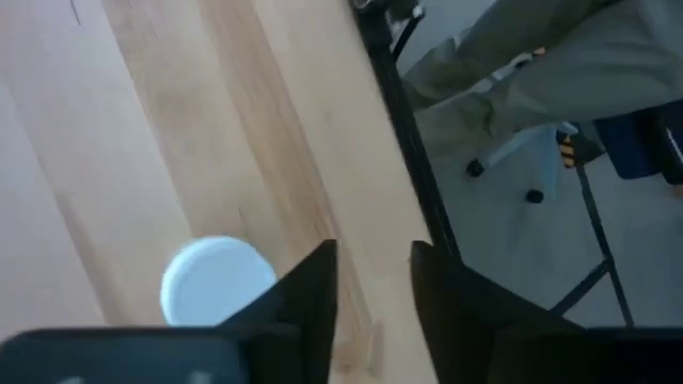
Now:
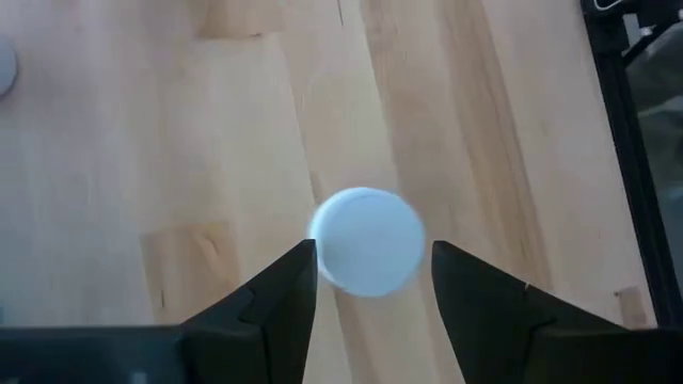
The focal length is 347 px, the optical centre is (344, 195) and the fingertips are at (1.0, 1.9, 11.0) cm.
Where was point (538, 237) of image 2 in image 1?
[334, 222]
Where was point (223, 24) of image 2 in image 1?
out of view
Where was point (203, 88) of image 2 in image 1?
out of view
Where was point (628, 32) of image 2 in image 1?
[389, 27]
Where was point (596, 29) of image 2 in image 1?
[364, 24]
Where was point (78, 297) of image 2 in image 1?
out of view
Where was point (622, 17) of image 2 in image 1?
[384, 14]
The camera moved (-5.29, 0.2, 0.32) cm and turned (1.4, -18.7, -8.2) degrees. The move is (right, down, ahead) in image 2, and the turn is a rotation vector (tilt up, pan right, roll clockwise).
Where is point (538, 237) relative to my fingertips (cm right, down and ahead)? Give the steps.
In image 1: (334, 222)
Lens distortion: small
Corrected for the turn = (334, 222) rotated by (-1.4, 18.7, 8.2) degrees = (445, 239)
Parallax in x = 445 - 538 = -93 px
Pixels from centre = 445 - 344 = 101 px
Depth = (focal length · move right - pixels from centre · move ahead) / parallax = (347 · (-5.29) - 101 · 0.32) / (-93) = (-1835.63 - 32.32) / (-93) = -1867.95 / (-93) = 20.1 cm
Right of the camera = (x - centre x) · depth / focal length = (538 - 344) · 20.1 / 347 = 11.2 cm
Down from the camera = (y - centre y) · depth / focal length = (237 - 195) · 20.1 / 347 = 2.4 cm
Offset = (right, down, depth) - fingertips = (11.2, 2.4, 20.1) - (1.0, 1.9, 11.0) = (10.2, 0.5, 9.1) cm
Between the fingers? no
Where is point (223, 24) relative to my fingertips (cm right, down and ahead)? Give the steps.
In image 1: out of view, so can't triangulate
Depth by eye ≈ 17.8 cm
Right of the camera ≈ -6.3 cm
Down from the camera ≈ -8.9 cm
Offset = (right, down, depth) - fingertips = (-6.3, -8.9, 17.8) - (1.0, 1.9, 11.0) = (-7.3, -10.8, 6.8) cm
Between the fingers? no
